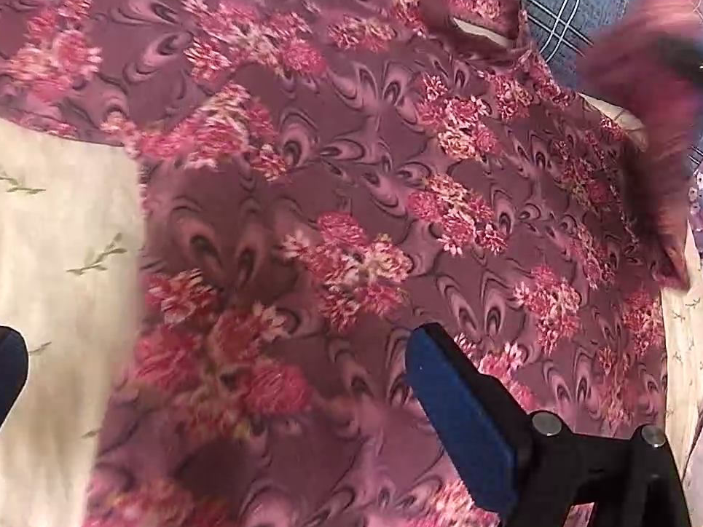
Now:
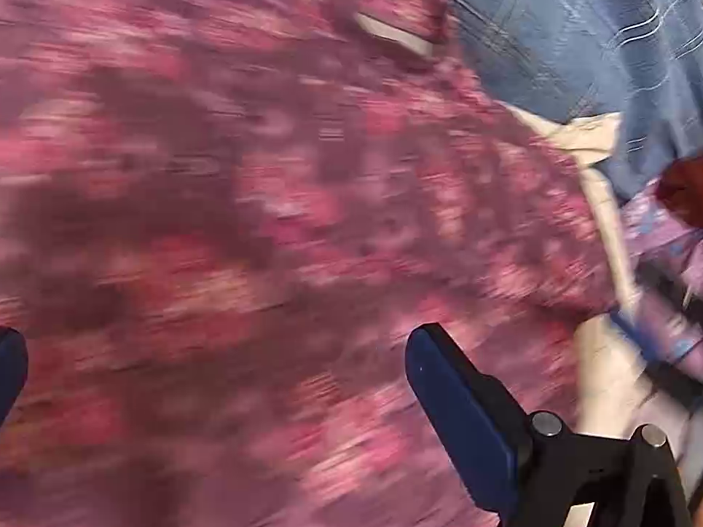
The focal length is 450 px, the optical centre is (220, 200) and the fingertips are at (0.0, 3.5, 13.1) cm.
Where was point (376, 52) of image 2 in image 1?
[466, 49]
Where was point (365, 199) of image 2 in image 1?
[476, 180]
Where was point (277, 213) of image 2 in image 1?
[409, 194]
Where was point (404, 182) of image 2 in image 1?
[505, 164]
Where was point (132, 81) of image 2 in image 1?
[277, 75]
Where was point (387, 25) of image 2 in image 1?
[470, 24]
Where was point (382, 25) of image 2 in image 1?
[466, 24]
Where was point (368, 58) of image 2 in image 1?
[460, 54]
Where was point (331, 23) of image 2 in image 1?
[424, 24]
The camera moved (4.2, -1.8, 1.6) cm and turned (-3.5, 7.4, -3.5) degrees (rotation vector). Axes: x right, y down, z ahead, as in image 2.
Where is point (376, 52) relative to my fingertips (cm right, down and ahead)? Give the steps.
Same point in image 1: (466, 49)
Lens distortion: too large to triangulate
Estimated depth ≈ 27.0 cm
Right of the camera ≈ 10.2 cm
Down from the camera ≈ -9.7 cm
Offset = (right, down, depth) − fingertips = (10.2, -9.7, 27.0) − (0.0, 3.5, 13.1) = (10.2, -13.2, 13.9) cm
Between the fingers? no
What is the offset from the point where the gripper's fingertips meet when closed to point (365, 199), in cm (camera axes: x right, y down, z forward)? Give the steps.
Same point in image 1: (476, 180)
Lens distortion: too large to triangulate
Estimated depth ≈ 23.1 cm
Right of the camera ≈ 7.7 cm
Down from the camera ≈ -0.1 cm
Offset = (right, down, depth) − fingertips = (7.7, -0.1, 23.1) − (0.0, 3.5, 13.1) = (7.7, -3.6, 10.0) cm
Between the fingers? no
